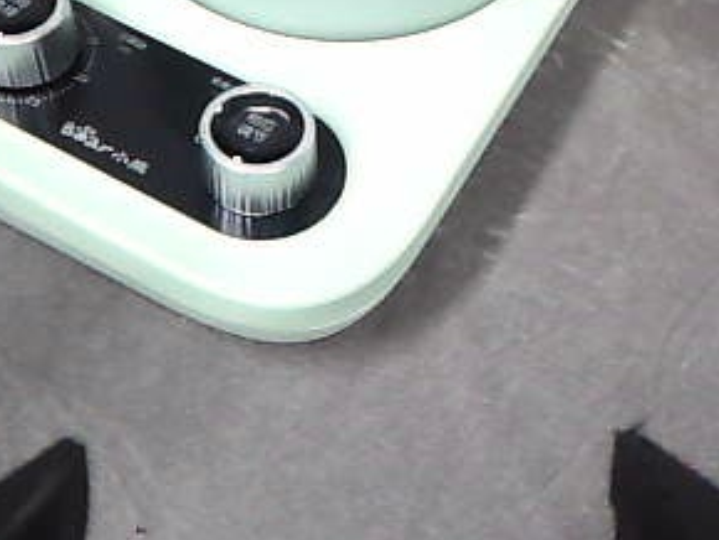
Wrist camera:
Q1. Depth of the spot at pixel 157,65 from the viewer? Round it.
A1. Somewhere near 14 inches.

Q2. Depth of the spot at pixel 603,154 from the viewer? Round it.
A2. Somewhere near 16 inches.

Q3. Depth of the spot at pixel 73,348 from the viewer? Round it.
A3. Somewhere near 14 inches.

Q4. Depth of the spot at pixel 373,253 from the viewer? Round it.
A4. Somewhere near 12 inches.

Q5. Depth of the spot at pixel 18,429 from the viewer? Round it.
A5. Somewhere near 13 inches.

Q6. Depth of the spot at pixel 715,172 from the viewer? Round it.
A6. Somewhere near 16 inches.

